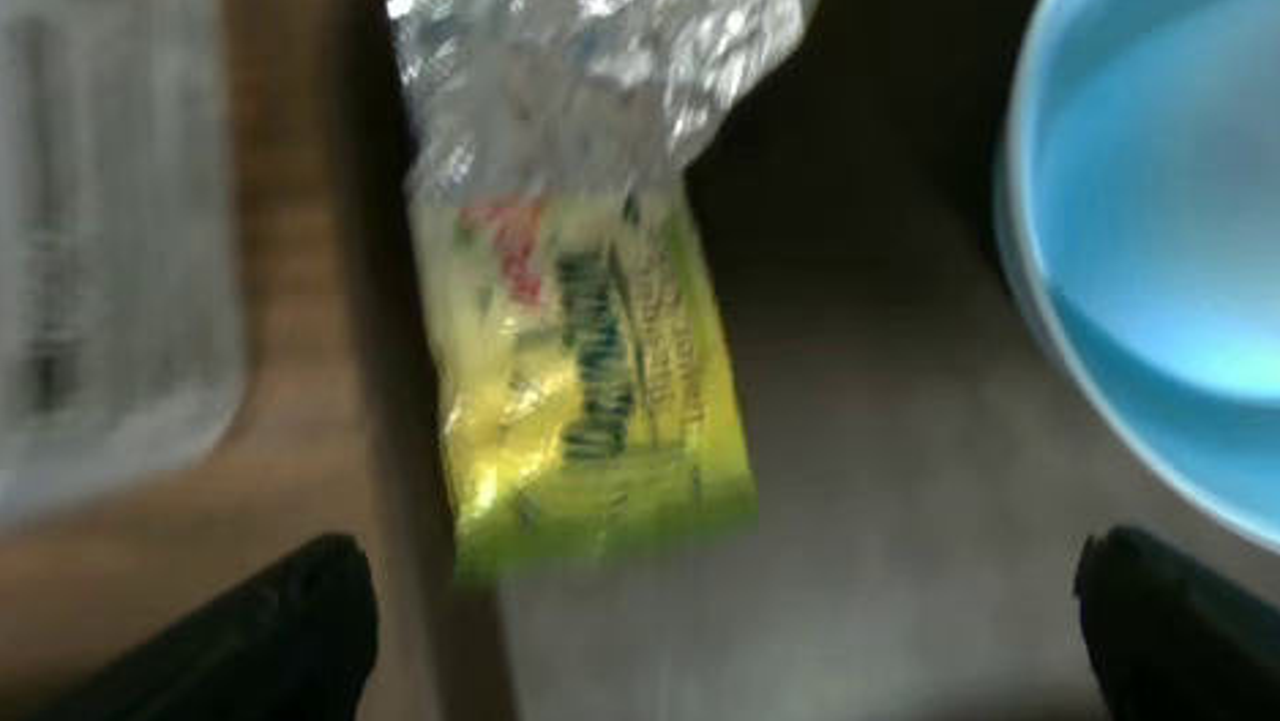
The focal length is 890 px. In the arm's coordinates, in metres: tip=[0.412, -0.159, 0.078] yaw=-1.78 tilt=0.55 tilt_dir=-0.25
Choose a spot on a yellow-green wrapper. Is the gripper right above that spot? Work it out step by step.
Yellow-green wrapper: pixel (590, 408)
Spot straight below the gripper: (705, 484)
Offset right in the picture ~ -0.022 m
Offset up in the picture ~ 0.013 m
Picture right, in the arm's axes = (cos(yaw), sin(yaw)) = (cos(-1.78), sin(-1.78)) = (-0.208, -0.978)
Picture up, in the arm's axes = (-sin(yaw), cos(yaw)) = (0.978, -0.208)
Move = offset right * picture right + offset up * picture up = -0.022 * (-0.208, -0.978) + 0.013 * (0.978, -0.208) = (0.017, 0.019) m
New position = tip + move = (0.412, -0.159) + (0.017, 0.019) = (0.429, -0.140) m
Length of the move = sqrt(0.017**2 + 0.019**2) = 0.025 m
Lined up (within 0.02 m)? 0.025 >= 0.02, so no
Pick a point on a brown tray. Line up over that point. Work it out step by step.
Brown tray: pixel (863, 629)
Spot straight below the gripper: (705, 484)
Offset right in the picture ~ 0.032 m
Offset up in the picture ~ -0.031 m
Picture right, in the arm's axes = (cos(yaw), sin(yaw)) = (cos(-1.78), sin(-1.78)) = (-0.208, -0.978)
Picture up, in the arm's axes = (-sin(yaw), cos(yaw)) = (0.978, -0.208)
Move = offset right * picture right + offset up * picture up = 0.032 * (-0.208, -0.978) + (-0.031) * (0.978, -0.208) = (-0.037, -0.025) m
New position = tip + move = (0.412, -0.159) + (-0.037, -0.025) = (0.375, -0.184) m
Length of the move = sqrt((-0.037)**2 + (-0.025)**2) = 0.045 m
Lined up before moving (within 0.02 m)? 0.045 >= 0.02, so no
